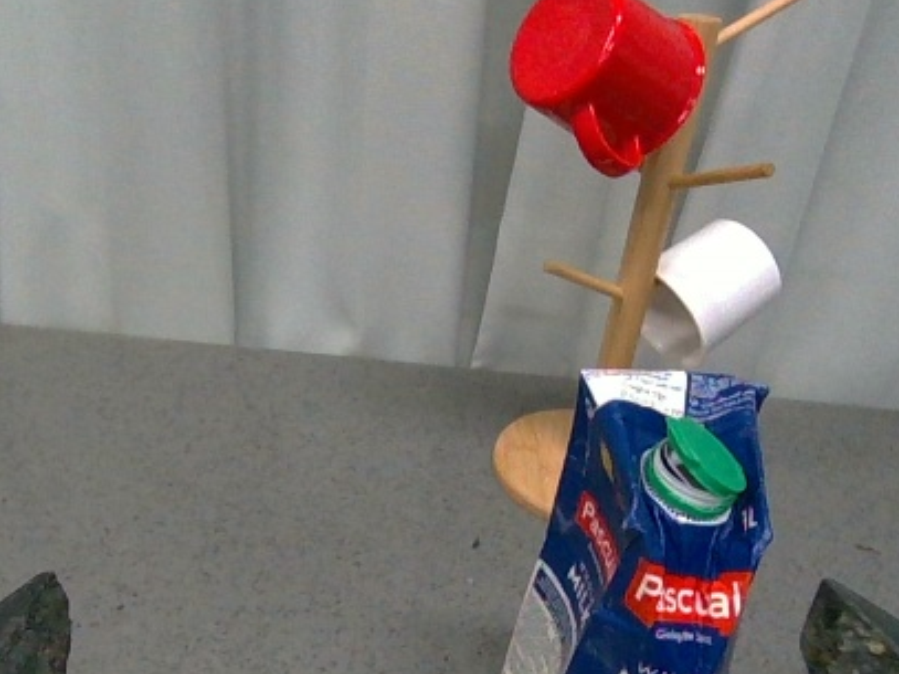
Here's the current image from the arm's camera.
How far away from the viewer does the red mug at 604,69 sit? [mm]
396 millimeters
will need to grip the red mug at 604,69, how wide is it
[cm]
9.2 centimeters
